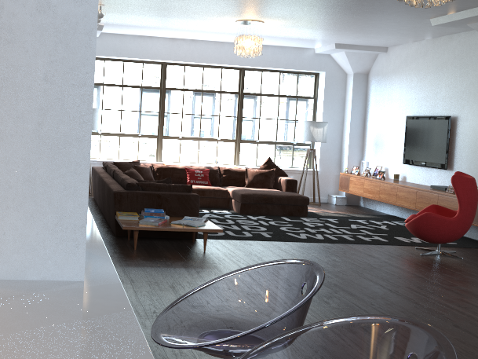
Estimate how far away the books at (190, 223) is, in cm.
783.3
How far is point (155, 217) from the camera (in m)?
8.17
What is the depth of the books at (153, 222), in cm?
777.9
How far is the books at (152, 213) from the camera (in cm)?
818.8
